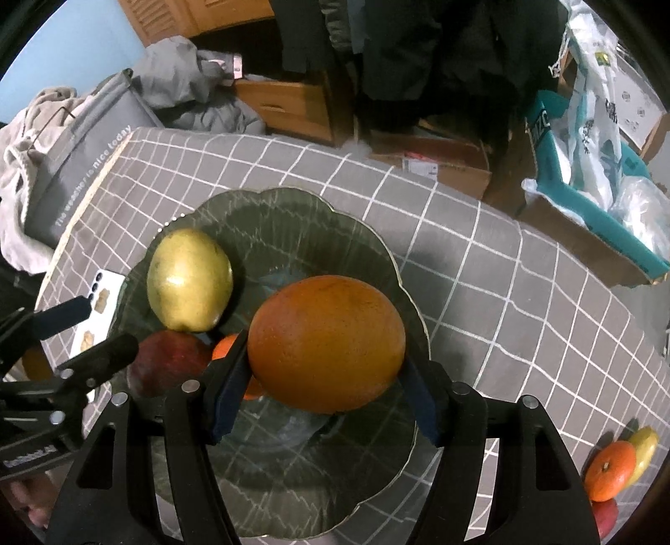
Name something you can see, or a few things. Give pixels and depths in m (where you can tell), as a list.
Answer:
- plate (292, 218)
- pear (188, 281): 0.158 m
- tangerine (226, 348)
- yellow fruit (645, 449)
- partly hidden red fruit (604, 515)
- apple (167, 360): 0.139 m

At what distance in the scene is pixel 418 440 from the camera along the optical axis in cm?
12.5

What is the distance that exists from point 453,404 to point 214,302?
16.2cm

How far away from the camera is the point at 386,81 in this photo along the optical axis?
29.7 cm

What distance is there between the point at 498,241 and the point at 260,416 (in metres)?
0.218

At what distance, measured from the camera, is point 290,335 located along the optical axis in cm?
8.3

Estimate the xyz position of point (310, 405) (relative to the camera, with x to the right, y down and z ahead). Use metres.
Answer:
(-0.005, 0.048, 0.084)

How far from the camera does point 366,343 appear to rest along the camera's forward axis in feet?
0.272

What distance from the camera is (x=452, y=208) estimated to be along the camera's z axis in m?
0.176

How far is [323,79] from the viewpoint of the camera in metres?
0.495

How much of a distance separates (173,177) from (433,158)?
1.727 feet

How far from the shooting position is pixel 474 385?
130 mm

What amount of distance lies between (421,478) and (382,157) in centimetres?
54.9

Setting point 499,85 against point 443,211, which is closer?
point 443,211

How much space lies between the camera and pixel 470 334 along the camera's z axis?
0.145m

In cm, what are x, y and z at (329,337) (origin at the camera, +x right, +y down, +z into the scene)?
(0.2, 2.1, 8.1)

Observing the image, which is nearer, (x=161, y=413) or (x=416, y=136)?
(x=161, y=413)

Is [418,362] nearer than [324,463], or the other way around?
[418,362]
